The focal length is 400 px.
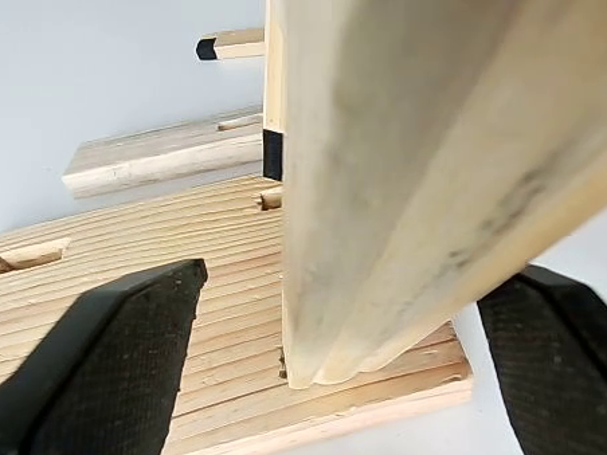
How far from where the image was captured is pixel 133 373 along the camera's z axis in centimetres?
6.9

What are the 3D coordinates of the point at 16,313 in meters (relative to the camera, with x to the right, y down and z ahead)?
(-0.131, 0.039, 0.191)

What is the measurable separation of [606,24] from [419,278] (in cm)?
4.9

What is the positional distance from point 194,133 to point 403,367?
0.192 m

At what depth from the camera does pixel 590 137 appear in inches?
1.99

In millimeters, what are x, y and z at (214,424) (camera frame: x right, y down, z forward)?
(-32, 72, 148)

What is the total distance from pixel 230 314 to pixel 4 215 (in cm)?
19.5

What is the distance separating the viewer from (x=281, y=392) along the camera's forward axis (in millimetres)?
153

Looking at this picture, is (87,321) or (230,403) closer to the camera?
(87,321)

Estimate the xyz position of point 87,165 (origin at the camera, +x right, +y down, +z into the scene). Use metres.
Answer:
(-0.129, -0.037, 0.253)

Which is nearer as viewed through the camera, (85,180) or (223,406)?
(223,406)

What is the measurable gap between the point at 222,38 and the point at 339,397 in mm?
312

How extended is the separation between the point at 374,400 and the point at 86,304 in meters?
0.111

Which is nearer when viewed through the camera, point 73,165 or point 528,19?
point 528,19

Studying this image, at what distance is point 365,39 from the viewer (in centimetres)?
4.8

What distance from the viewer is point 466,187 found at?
6.1 centimetres

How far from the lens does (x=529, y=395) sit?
0.232ft

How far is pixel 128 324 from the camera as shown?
69mm

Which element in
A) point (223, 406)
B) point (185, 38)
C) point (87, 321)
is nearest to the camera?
point (87, 321)

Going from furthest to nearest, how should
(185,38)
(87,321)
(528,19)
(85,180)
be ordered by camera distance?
(185,38) > (85,180) > (87,321) > (528,19)

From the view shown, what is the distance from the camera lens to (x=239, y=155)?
264mm

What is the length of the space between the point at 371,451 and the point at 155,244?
137 millimetres

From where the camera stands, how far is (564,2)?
39 mm
